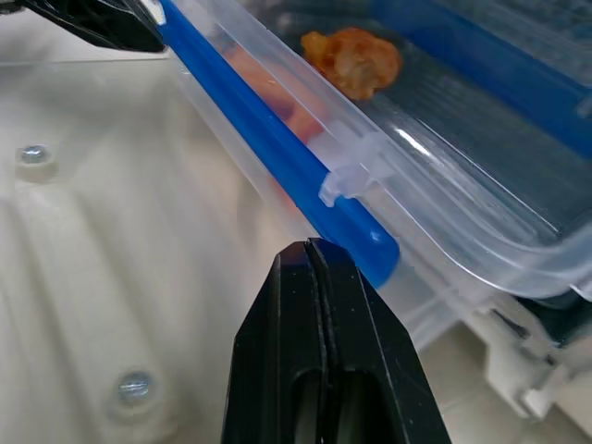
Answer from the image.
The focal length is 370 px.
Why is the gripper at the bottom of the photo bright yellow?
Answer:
The gripper at the bottom of the photo is black, not bright yellow.
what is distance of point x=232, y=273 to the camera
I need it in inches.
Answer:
7.0
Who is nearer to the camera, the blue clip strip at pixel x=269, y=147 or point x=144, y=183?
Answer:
blue clip strip at pixel x=269, y=147
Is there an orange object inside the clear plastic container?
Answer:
Yes, there is an orange object inside the container.
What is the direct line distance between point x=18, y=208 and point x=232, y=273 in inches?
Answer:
4.1
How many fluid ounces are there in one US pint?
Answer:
16 US fluid ounces.
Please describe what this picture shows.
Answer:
The picture shows a black gripper in front of a clear plastic container with blue strips along its sides and a lumpy orange item inside, beside a pale surface with metal screws.
